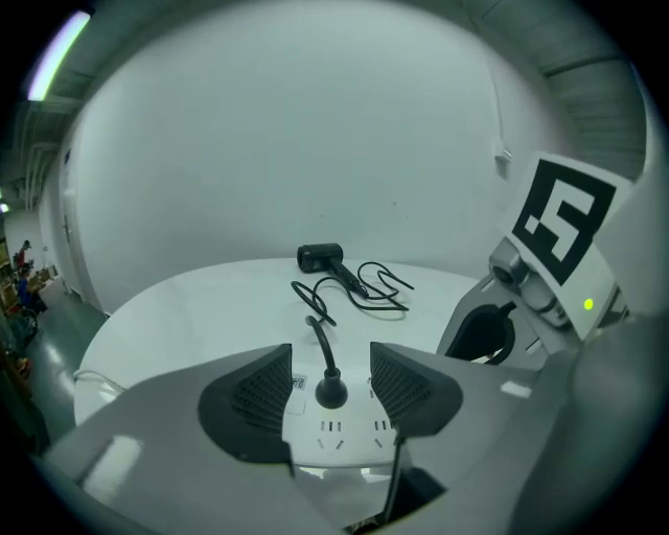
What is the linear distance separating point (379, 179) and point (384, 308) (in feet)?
1.39

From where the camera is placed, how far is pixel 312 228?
20.60 inches

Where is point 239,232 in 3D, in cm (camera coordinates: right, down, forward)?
(-34.3, -12.3, 51.1)

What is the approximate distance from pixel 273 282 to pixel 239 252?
289mm

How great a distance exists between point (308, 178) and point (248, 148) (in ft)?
0.78

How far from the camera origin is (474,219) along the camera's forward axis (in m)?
0.54

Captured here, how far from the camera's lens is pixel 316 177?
46.8 centimetres

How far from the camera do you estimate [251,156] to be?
0.43 meters

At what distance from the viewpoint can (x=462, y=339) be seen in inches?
4.54

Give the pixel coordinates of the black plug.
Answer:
[331, 392]

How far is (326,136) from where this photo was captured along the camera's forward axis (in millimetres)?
421

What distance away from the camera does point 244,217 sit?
0.49 meters

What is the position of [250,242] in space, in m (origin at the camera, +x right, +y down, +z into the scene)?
(-0.306, -0.085, 0.525)

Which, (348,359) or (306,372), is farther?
(348,359)

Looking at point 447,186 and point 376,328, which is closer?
point 376,328

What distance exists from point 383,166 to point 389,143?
0.09 m

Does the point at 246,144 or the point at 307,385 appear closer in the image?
the point at 307,385

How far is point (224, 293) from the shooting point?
0.29 meters
